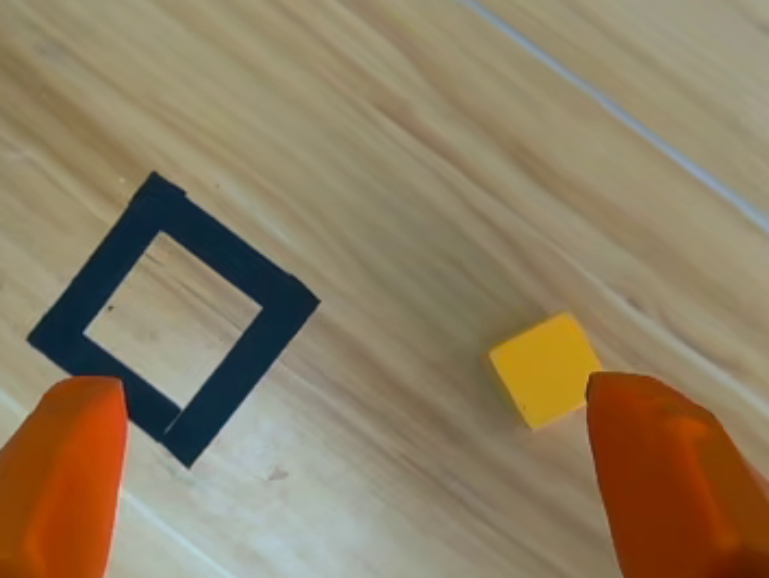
For a vector drawn from the yellow cube at [544, 368] to the black tape square in image coordinates, does its horizontal component point left or right? -> Left.
For someone standing in front of the camera and facing it, is the black tape square to their right or left? -> Right.
